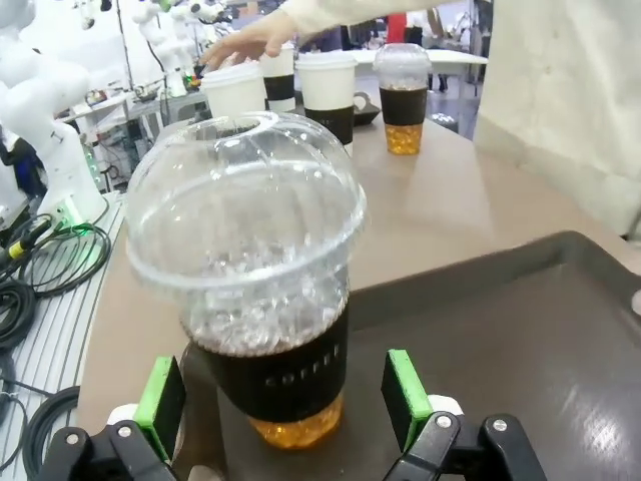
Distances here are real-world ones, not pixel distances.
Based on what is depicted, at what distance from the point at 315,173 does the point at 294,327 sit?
0.172 feet

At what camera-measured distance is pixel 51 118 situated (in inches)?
24.12

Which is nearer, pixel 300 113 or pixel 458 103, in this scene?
pixel 300 113

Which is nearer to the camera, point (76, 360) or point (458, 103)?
point (76, 360)

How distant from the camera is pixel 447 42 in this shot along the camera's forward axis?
4761mm

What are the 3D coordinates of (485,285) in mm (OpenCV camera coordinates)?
(142, 30, 292)

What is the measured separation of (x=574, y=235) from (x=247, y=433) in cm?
34.4

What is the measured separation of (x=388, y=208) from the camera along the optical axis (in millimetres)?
428

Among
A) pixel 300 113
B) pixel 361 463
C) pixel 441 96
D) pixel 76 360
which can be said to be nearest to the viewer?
pixel 361 463

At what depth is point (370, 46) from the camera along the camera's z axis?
20.597 feet

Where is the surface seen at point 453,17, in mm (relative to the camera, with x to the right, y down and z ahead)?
(2075, -3657, 4626)

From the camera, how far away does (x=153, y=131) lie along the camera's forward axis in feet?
7.49

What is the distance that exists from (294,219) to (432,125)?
2.230 feet

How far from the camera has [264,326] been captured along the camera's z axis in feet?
0.39

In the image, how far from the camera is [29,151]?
6.693 ft

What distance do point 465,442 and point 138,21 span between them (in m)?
2.60

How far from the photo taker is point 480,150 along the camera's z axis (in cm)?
57.0

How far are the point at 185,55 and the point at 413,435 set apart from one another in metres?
3.04

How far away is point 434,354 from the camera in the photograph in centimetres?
24.6

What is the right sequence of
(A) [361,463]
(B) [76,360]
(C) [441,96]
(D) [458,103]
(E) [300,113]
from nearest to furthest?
(A) [361,463], (B) [76,360], (E) [300,113], (D) [458,103], (C) [441,96]

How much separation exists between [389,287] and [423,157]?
13.67 inches

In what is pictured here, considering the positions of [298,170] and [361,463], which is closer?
[298,170]

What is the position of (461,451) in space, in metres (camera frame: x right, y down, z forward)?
(0.037, 0.053, 0.080)
